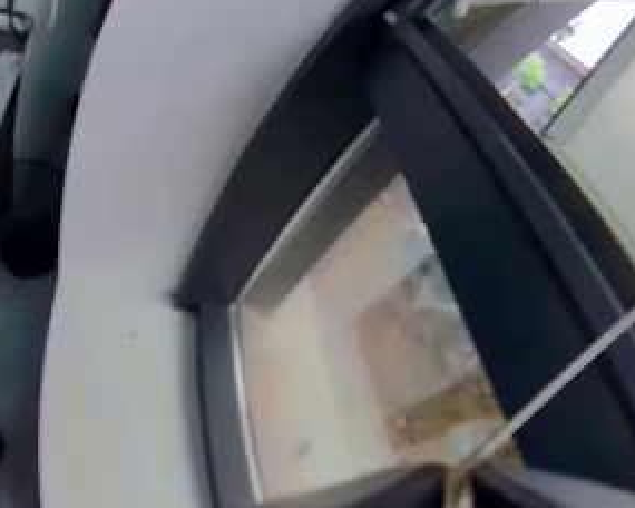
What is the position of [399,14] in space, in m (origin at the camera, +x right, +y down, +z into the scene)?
(0.071, -0.270, 0.339)

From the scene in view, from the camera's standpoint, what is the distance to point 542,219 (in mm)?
148

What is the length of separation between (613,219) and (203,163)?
2.052 feet

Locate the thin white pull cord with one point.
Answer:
(593, 350)

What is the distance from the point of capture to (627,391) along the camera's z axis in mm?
93

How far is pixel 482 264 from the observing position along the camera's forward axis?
0.611 feet

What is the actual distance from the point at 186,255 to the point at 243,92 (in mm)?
357

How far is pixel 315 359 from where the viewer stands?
84.6 centimetres

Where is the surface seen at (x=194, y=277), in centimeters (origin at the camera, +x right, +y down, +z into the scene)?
(-25.2, 4.4, 72.4)

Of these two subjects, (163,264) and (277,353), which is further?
(277,353)

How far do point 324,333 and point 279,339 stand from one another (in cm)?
11.1

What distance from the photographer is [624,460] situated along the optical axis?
86mm

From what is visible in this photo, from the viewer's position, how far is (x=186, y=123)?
502mm

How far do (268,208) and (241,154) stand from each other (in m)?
0.098

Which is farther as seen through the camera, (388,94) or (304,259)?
(304,259)

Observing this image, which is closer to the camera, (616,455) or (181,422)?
(616,455)

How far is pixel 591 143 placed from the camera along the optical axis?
1.333 feet

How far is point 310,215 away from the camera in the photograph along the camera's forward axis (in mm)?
620
